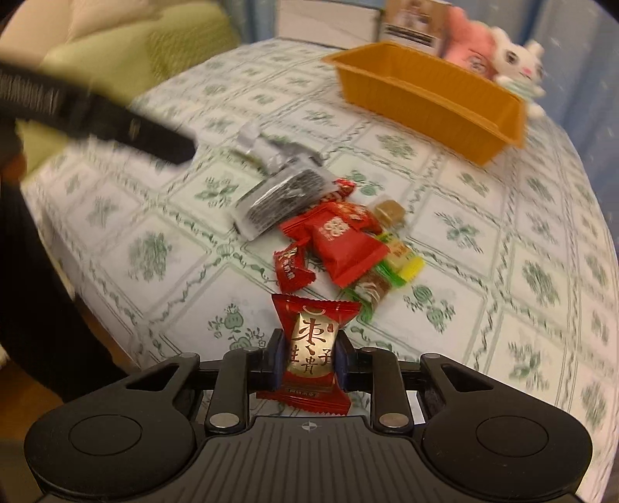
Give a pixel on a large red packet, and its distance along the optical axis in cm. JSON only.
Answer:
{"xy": [342, 241], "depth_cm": 19.2}

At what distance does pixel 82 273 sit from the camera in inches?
7.75

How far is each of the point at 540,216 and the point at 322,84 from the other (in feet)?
1.21

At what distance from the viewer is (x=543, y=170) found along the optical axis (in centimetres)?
31.6

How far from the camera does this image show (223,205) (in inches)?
9.41

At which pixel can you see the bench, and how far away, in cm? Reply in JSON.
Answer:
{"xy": [503, 247], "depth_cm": 22.8}

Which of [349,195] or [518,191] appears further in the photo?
[518,191]

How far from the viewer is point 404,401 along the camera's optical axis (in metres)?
0.06

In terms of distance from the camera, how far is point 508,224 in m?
0.24

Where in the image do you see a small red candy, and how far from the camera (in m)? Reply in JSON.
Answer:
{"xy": [292, 268], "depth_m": 0.186}

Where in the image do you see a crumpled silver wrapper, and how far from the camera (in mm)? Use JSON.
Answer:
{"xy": [270, 153], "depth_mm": 250}

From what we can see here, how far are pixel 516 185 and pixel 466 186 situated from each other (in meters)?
0.10

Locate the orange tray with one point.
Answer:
(433, 96)

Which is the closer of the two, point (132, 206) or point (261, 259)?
point (261, 259)

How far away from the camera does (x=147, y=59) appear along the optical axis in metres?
0.89

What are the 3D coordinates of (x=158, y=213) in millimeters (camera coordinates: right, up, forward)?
(-136, 49, 233)

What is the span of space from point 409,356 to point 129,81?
143.0 cm

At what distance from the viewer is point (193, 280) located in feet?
0.65

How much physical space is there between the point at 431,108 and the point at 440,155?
58 millimetres

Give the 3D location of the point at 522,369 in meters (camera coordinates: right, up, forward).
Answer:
(0.161, -0.077, 0.164)

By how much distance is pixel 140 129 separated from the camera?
0.09 meters

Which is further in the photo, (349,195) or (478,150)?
(478,150)
